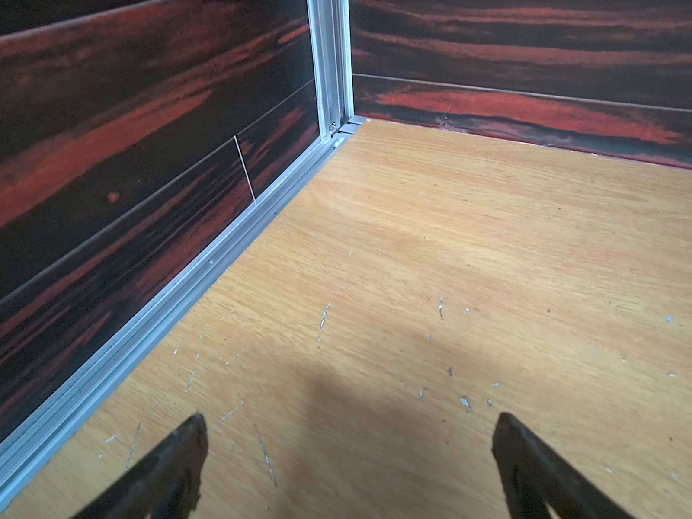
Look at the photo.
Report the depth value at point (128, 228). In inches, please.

9.8in

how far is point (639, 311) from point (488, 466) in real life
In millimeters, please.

158mm

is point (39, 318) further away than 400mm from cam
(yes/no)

No

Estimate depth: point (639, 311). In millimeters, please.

209mm

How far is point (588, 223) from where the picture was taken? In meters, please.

0.271m

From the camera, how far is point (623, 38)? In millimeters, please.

274mm

